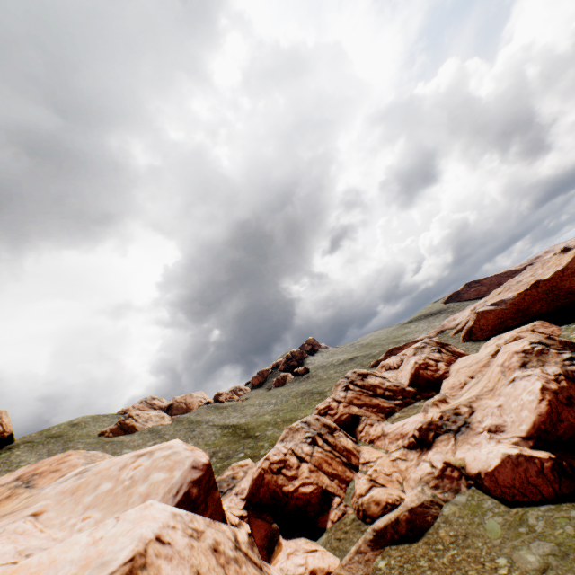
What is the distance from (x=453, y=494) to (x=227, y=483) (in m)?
26.0

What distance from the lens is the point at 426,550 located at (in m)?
19.9

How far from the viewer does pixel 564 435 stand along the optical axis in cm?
2188

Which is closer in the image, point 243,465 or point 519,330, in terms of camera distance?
point 243,465

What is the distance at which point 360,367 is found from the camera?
77.6 metres

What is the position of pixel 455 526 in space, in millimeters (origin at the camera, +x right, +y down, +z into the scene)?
(12066, 17177, 20703)

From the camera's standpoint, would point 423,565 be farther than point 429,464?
No

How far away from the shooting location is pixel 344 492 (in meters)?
29.5

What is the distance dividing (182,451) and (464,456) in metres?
24.8

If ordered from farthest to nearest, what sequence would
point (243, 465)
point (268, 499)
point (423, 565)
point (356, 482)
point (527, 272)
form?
1. point (527, 272)
2. point (243, 465)
3. point (356, 482)
4. point (268, 499)
5. point (423, 565)

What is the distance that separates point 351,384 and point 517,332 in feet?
87.8

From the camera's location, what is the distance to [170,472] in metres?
12.8

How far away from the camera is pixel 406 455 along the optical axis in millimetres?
30594

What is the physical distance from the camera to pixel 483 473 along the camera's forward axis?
74.9 ft

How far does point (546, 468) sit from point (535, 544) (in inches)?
212

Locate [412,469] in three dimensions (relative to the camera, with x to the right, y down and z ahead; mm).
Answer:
(12349, 17926, 28328)

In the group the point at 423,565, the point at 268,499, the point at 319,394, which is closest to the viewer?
the point at 423,565

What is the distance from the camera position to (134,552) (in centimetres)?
650

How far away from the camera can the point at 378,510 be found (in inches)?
969

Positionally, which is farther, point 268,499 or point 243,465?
point 243,465

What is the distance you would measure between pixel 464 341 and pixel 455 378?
24.0 meters

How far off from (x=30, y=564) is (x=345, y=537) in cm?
2519

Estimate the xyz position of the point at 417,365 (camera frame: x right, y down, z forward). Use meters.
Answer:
(21.65, 12.96, 47.94)
